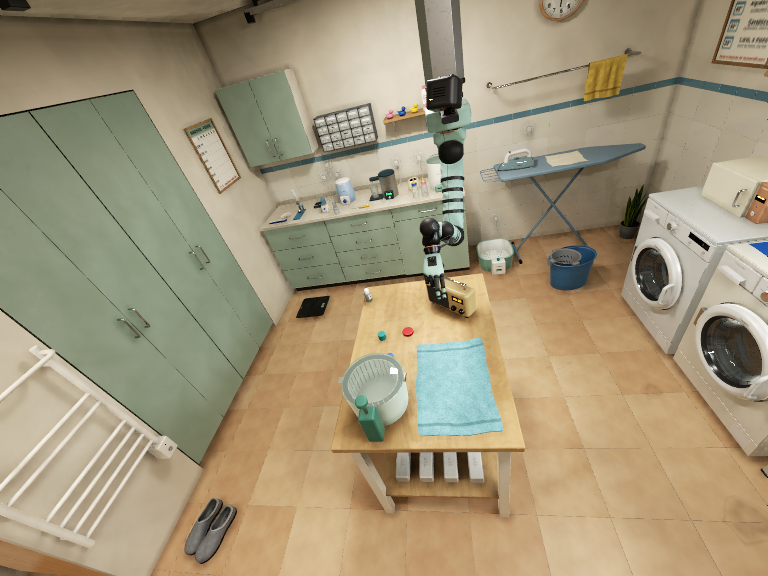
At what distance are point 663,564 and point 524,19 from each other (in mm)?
3288

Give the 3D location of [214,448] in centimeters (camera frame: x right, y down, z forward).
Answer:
(-120.1, 113.8, 225.6)

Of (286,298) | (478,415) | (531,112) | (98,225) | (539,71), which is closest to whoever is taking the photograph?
(478,415)

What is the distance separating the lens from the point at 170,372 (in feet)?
6.522

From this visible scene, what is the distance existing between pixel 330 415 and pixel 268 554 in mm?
797

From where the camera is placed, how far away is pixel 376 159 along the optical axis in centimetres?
305.9

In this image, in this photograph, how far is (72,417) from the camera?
147.1 centimetres

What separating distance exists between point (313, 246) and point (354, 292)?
63.4 cm

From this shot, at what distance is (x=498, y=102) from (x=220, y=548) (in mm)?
3644

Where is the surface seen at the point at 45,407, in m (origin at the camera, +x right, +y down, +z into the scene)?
(-1.469, 0.518, 1.381)

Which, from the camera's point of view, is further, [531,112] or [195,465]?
[531,112]

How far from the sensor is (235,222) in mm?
2770

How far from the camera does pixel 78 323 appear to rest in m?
1.537

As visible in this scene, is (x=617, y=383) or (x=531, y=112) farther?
(x=531, y=112)

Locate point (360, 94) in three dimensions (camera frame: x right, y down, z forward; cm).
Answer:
(-20.2, -166.3, 273.5)

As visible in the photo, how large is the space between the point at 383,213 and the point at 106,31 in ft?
6.749

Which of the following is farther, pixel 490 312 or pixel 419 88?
pixel 419 88

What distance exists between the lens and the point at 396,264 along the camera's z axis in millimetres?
3167

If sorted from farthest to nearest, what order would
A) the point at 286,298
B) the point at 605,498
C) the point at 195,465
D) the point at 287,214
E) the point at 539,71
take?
the point at 286,298, the point at 287,214, the point at 539,71, the point at 195,465, the point at 605,498

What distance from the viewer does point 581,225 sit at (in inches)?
128.80

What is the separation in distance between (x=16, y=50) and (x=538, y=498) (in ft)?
10.607

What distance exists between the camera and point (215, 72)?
107.79 inches

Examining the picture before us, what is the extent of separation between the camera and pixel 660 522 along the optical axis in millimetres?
1437
